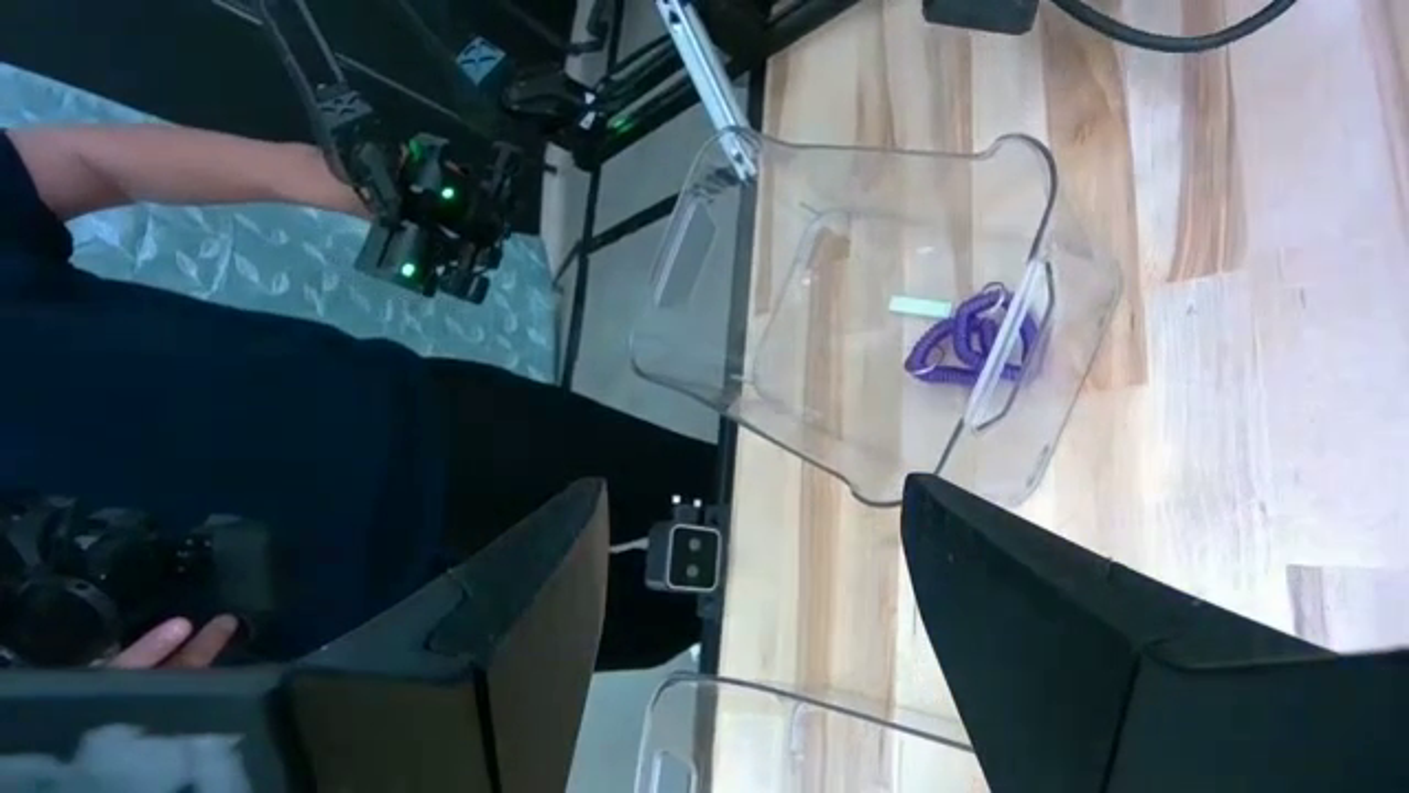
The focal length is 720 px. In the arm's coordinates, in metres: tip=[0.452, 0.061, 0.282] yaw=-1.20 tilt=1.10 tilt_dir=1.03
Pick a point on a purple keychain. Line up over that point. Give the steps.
Purple keychain: at (971, 329)
Spot straight below the gripper: (1291, 634)
Error right in the picture ≈ -0.097 m
Error up in the picture ≈ 0.167 m
Picture right, in the arm's axes = (cos(yaw), sin(yaw)) = (cos(-1.20), sin(-1.20)) = (0.362, -0.932)
Picture up, in the arm's axes = (-sin(yaw), cos(yaw)) = (0.932, 0.362)
Move = error right × picture right + error up × picture up = -0.097 × (0.362, -0.932) + 0.167 × (0.932, 0.362) = (0.121, 0.151) m
Goal = tip + move = (0.452, 0.061) + (0.121, 0.151) = (0.573, 0.212) m
Distance to move = √(0.121² + 0.151²) = 0.193 m
Lined up before moving (within 0.02 m)? 0.193 ≥ 0.02, so no
